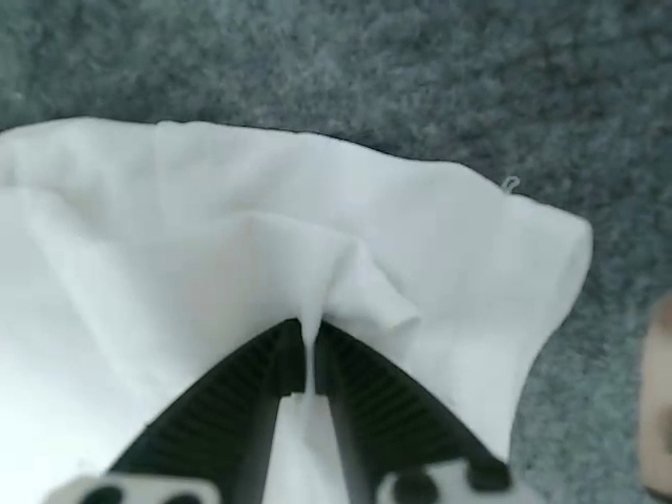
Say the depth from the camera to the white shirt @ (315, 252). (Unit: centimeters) Approximately 13.7 cm
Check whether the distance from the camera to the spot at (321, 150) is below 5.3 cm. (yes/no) No
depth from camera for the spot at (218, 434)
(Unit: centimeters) Approximately 10.7 cm
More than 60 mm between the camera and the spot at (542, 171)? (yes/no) Yes
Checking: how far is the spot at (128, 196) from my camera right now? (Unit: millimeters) Approximately 131 mm
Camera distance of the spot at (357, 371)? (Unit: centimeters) Approximately 12.9 cm
